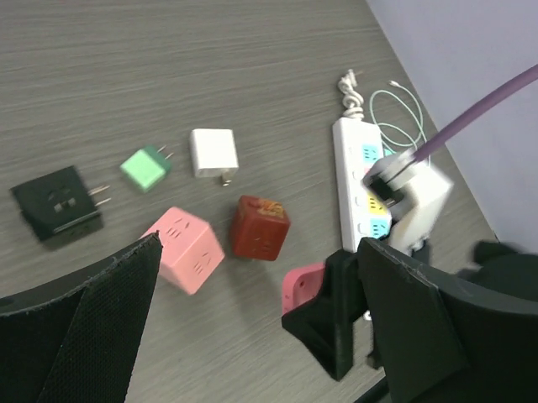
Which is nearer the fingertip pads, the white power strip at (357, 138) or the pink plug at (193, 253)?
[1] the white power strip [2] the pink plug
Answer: [2] the pink plug
